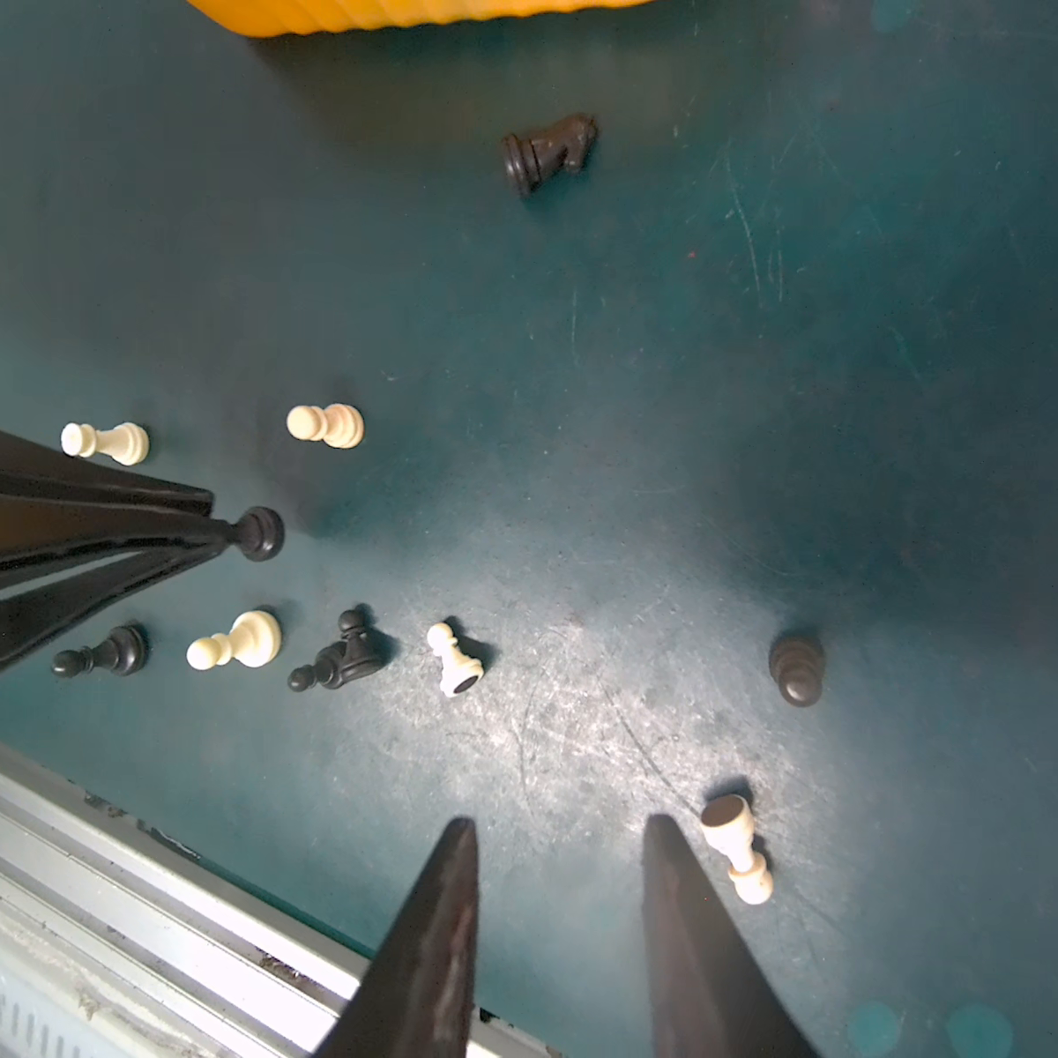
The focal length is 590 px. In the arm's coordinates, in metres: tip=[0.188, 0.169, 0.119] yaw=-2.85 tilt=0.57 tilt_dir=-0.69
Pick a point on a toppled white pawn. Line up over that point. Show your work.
Toppled white pawn: pixel (727, 821)
Where the gripper would land: (654, 682)
Gap right in the picture ≈ 0.024 m
Gap up in the picture ≈ -0.034 m
Picture right, in the arm's axes = (cos(yaw), sin(yaw)) = (cos(-2.85), sin(-2.85)) = (-0.958, -0.287)
Picture up, in the arm's axes = (-sin(yaw), cos(yaw)) = (0.287, -0.958)
Move = gap right × picture right + gap up × picture up = 0.024 × (-0.958, -0.287) + (-0.034) × (0.287, -0.958) = (-0.033, 0.026) m
New position = tip + move = (0.188, 0.169) + (-0.033, 0.026) = (0.155, 0.195) m
Distance to move = √((-0.033)² + 0.026²) = 0.042 m
Lined up to begin with (within 0.02 m)? 0.042 ≥ 0.02, so no
